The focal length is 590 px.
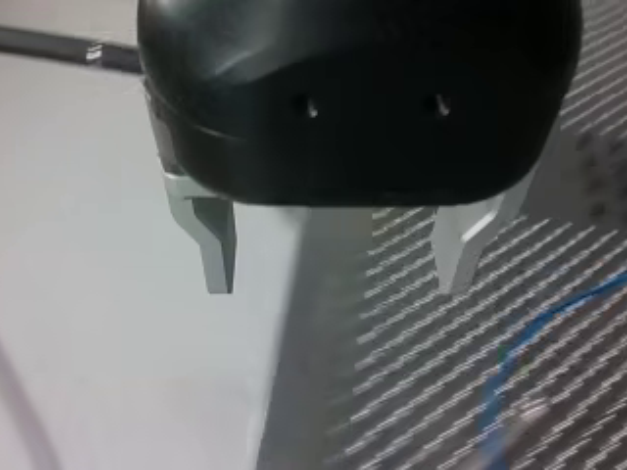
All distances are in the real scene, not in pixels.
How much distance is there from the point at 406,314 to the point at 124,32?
42.2 cm

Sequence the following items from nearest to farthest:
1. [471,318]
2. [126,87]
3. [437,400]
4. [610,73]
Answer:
[437,400] < [471,318] < [126,87] < [610,73]

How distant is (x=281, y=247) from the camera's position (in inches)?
18.94

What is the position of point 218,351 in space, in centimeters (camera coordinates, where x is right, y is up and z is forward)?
(-6.7, -8.2, 41.4)

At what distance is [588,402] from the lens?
1.398ft

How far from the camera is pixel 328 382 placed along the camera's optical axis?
16.03 inches

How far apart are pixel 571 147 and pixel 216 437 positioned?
440mm

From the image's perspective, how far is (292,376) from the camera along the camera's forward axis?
1.334 ft

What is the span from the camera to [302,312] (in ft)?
1.445

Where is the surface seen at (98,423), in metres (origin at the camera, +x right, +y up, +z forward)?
(-0.136, -0.120, 0.370)

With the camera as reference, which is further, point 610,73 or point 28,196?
point 610,73

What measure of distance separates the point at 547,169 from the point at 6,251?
1.560 feet

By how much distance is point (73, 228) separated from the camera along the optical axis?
1.550 feet

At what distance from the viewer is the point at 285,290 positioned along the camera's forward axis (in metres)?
0.453

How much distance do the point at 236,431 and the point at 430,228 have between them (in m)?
0.234

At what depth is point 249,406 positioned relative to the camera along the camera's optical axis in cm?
39.0

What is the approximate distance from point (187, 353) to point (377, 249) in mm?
175

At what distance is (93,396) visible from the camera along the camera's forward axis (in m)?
0.381

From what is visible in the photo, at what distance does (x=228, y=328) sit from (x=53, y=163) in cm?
22.3

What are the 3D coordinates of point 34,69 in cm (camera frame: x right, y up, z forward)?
(-27.1, 16.1, 57.7)

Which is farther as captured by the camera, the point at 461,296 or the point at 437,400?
the point at 461,296

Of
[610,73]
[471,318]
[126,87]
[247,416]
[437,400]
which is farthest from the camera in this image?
[610,73]

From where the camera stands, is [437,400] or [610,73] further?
[610,73]
